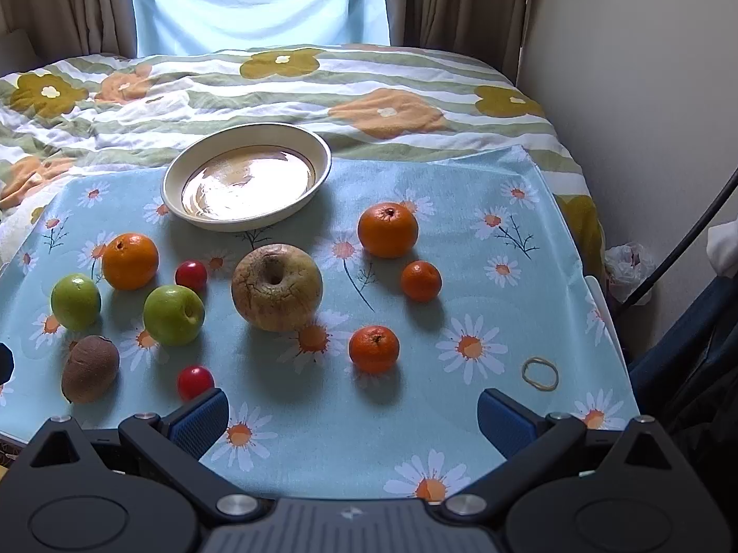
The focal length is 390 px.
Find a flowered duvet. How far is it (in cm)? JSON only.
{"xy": [70, 118], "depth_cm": 93.4}
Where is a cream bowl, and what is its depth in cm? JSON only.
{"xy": [302, 144], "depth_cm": 47.0}
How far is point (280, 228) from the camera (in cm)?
40.7
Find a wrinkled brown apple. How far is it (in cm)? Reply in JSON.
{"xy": [276, 283], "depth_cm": 30.2}
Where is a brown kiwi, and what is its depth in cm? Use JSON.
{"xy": [90, 368], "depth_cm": 27.1}
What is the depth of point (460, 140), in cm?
82.5
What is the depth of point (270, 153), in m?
0.476
